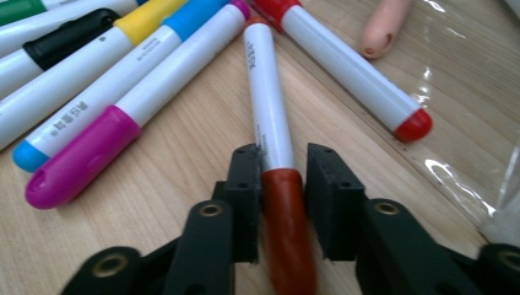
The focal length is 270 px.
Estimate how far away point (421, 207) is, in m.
0.11
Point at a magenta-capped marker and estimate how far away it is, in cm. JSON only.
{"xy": [79, 160], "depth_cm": 10.2}
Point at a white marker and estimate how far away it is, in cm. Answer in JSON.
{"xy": [270, 123], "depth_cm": 9.5}
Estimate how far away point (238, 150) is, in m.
0.09
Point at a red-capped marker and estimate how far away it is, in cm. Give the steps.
Pixel: (350, 68)
Opposite edges: (332, 75), (353, 50)
Apparent size = √((353 - 332)² + (75 - 50)²) = 33 px
True size ≈ 1.5 cm
Distance from the camera = focal length × true size / apparent size = 270 × 1.5 / 33 = 12.3 cm
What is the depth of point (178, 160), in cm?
11.8
